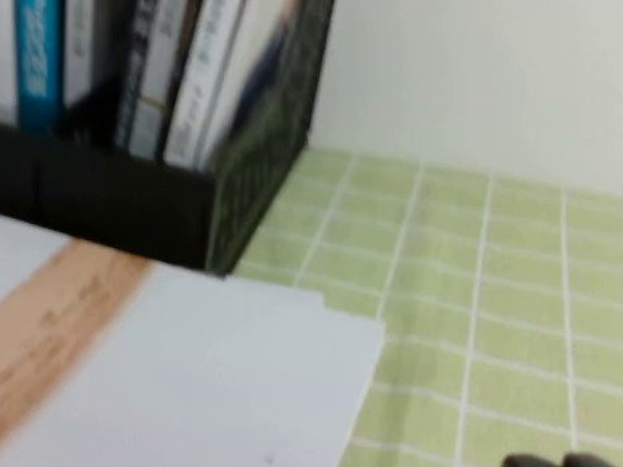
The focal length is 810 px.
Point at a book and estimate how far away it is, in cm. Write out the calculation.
Location: (191, 102)
Opposite edges: (190, 54), (226, 64)
Size in the image = sqrt((226 - 190)^2 + (64 - 54)^2) = 37 px
Actual size: about 1.6 cm
Distance from the camera = focal length * actual size / size in the image = 810 * 1.6 / 37 = 35.0 cm
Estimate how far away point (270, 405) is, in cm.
30.0
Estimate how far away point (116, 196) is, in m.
0.361
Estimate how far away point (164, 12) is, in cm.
33.7
